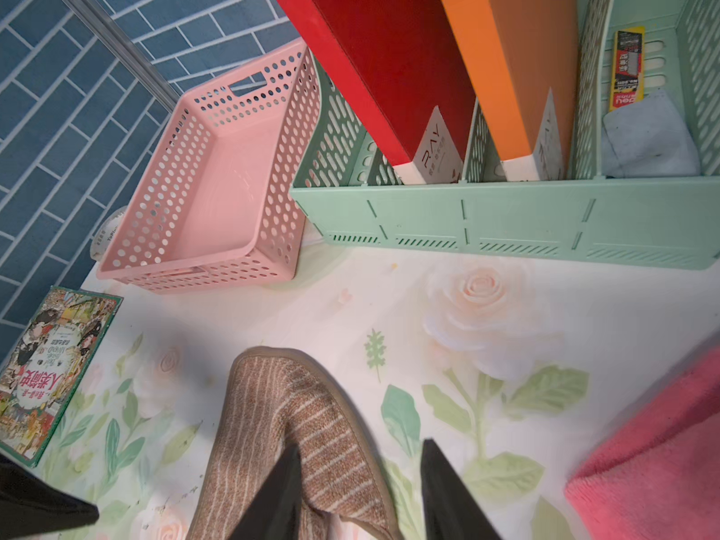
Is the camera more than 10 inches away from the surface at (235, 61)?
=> yes
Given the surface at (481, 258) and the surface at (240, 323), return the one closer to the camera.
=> The closer one is the surface at (481, 258).
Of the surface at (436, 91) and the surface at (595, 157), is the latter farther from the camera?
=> no
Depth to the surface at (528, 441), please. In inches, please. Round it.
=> Approximately 9 inches.
